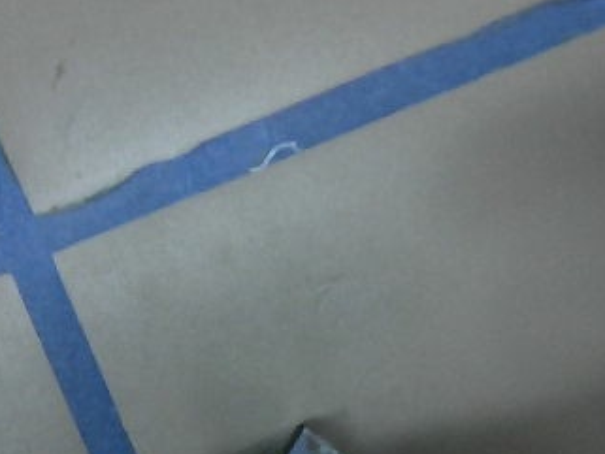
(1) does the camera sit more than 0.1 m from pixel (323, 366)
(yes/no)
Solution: yes
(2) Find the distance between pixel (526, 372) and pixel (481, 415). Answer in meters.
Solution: roughly 0.013 m
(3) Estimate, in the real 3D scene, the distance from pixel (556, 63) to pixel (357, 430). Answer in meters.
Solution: roughly 0.089 m
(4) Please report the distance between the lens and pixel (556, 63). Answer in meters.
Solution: roughly 0.179 m
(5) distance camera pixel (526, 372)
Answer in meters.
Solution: roughly 0.182 m
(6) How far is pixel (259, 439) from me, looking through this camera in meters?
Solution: roughly 0.191 m
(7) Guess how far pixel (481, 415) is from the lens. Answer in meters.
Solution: roughly 0.184 m
